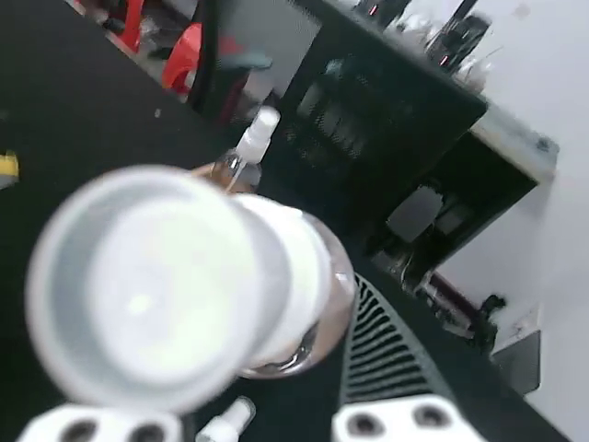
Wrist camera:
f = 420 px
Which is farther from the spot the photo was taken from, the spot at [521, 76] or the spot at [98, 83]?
the spot at [521, 76]
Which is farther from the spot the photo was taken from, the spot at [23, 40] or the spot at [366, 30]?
the spot at [366, 30]
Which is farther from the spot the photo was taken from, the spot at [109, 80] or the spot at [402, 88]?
the spot at [402, 88]
